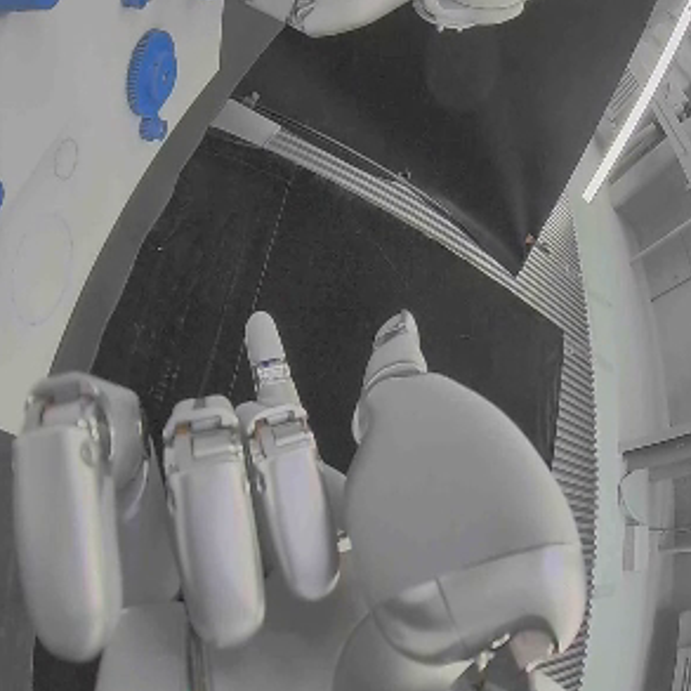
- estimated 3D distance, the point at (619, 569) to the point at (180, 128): 2366 mm
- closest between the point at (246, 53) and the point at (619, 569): The point at (246, 53)
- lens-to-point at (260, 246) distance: 839 mm
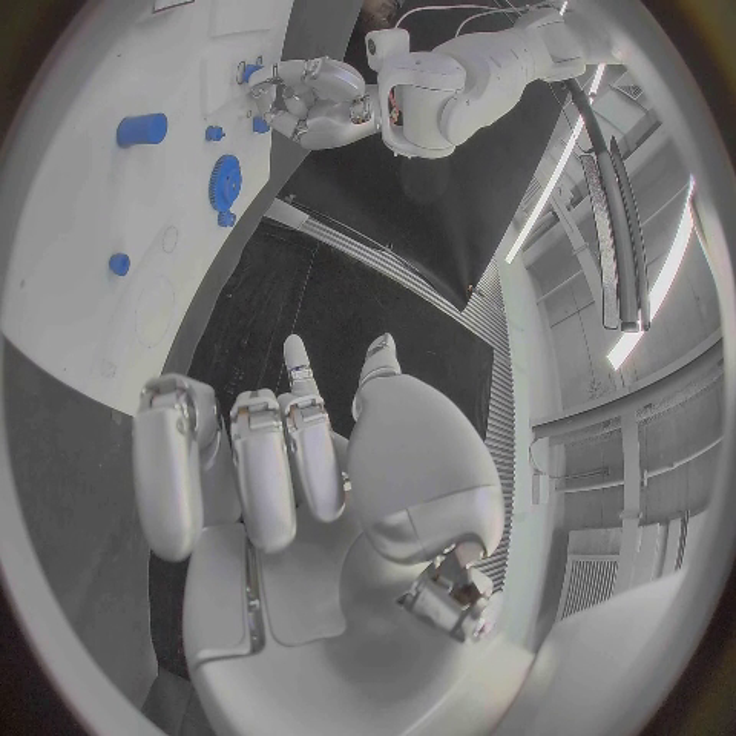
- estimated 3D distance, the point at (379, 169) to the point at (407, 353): 728 mm
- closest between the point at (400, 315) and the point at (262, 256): The point at (262, 256)
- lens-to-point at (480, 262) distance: 1101 mm
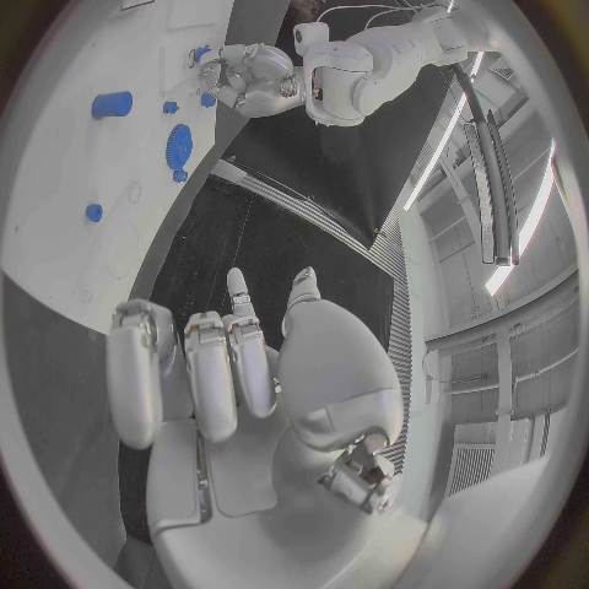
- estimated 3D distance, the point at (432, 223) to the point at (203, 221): 3435 mm
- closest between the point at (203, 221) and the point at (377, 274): The point at (203, 221)
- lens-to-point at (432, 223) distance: 2221 mm
